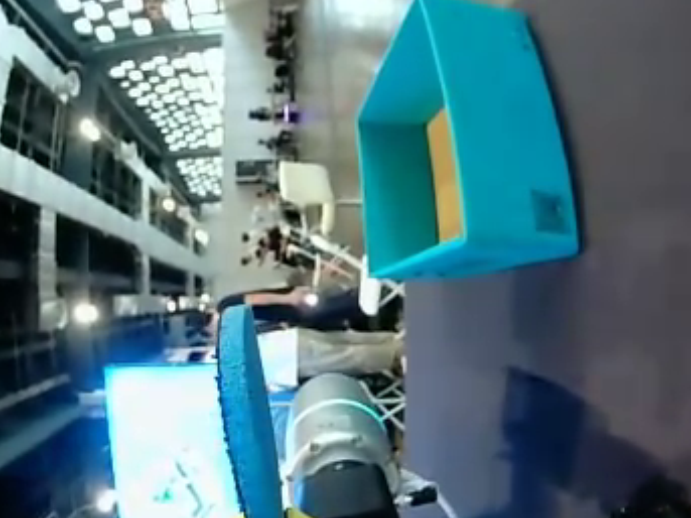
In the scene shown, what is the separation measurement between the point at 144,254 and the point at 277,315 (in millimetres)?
4931

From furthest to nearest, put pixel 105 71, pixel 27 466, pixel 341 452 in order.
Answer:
pixel 105 71, pixel 27 466, pixel 341 452

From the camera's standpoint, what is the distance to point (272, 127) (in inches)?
272.99

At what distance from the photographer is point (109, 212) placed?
622.1 cm

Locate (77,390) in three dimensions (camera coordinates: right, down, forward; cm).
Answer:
(-396.8, 181.2, 517.0)

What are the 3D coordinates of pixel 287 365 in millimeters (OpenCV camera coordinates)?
(-350, 644, 2491)

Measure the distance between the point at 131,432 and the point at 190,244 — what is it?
19.019 ft

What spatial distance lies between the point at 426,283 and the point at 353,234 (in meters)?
3.673

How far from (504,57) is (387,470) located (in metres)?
0.431

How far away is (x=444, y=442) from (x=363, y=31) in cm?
384.8

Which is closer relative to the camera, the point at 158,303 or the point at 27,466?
the point at 27,466

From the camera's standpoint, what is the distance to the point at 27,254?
4.567 metres

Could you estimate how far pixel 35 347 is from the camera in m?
4.600

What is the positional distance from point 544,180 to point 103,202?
707.6 centimetres

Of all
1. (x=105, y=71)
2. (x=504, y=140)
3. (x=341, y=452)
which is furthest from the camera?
(x=105, y=71)

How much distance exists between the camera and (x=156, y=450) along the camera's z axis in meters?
1.606

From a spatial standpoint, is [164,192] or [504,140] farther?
[164,192]

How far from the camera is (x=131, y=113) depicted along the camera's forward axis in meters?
6.800

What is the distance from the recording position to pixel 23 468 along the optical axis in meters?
3.466

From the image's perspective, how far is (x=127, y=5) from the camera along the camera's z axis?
16.945ft

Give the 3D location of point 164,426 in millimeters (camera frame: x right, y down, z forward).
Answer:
(-791, 718, 1629)

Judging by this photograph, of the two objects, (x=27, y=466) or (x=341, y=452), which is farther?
(x=27, y=466)

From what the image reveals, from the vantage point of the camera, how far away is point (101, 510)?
4.510 meters
